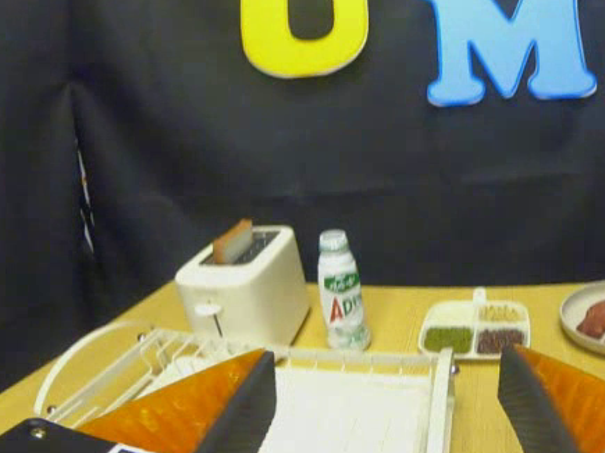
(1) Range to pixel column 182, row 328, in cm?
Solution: 71.0cm.
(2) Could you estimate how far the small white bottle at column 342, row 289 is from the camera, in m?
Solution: I'd say 0.553m.
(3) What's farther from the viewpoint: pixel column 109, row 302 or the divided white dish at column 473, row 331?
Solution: Looks like pixel column 109, row 302.
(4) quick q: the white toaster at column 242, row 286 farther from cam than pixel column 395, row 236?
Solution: no
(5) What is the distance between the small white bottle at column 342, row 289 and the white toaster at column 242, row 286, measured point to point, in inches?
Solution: About 4.8in.
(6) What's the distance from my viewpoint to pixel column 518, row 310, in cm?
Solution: It's 59.0cm away.
